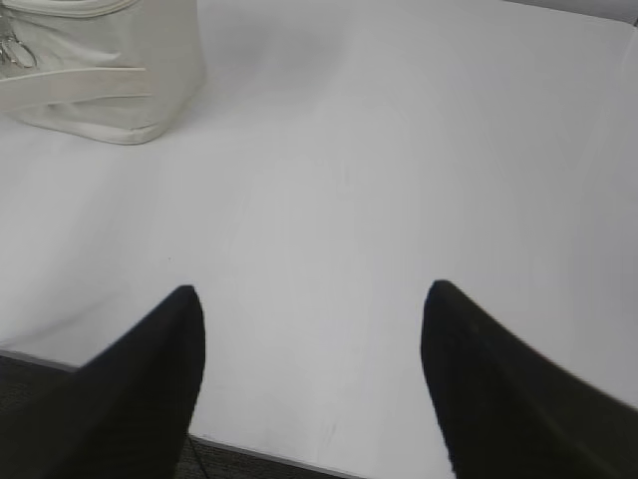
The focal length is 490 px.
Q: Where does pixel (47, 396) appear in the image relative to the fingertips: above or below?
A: In the image, pixel (47, 396) is below the fingertips.
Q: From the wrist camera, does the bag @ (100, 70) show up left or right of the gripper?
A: Easy: left.
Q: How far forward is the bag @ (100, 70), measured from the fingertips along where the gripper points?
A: The bag @ (100, 70) is 0.285 meters ahead.
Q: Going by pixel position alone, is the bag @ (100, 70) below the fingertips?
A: No.
